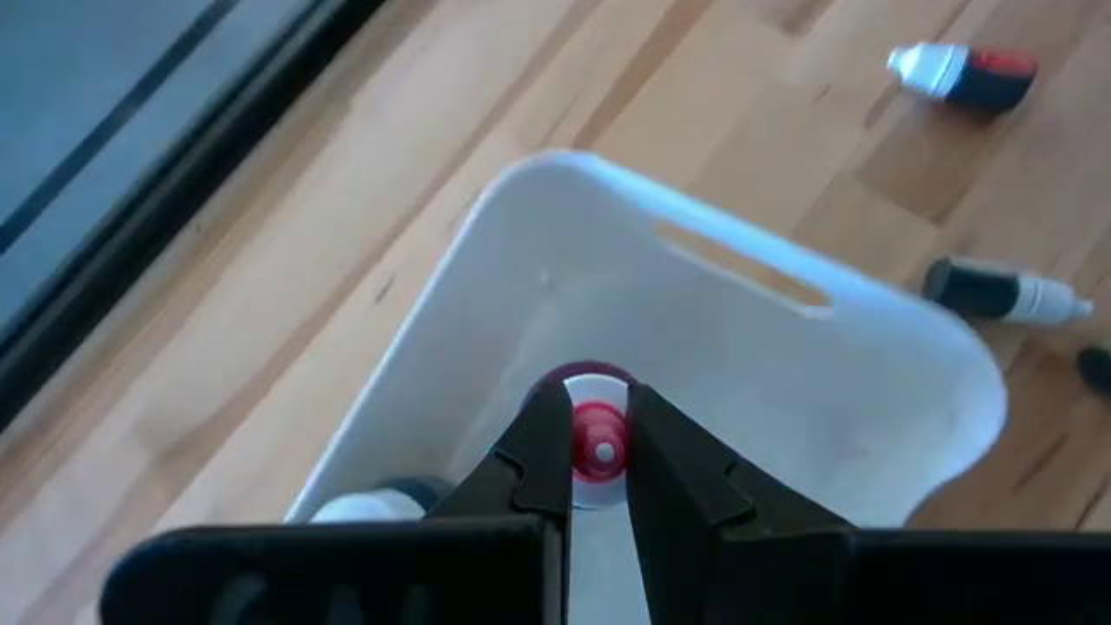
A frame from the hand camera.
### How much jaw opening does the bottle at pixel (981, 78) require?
0.8 in

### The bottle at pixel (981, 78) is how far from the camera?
8.4 in

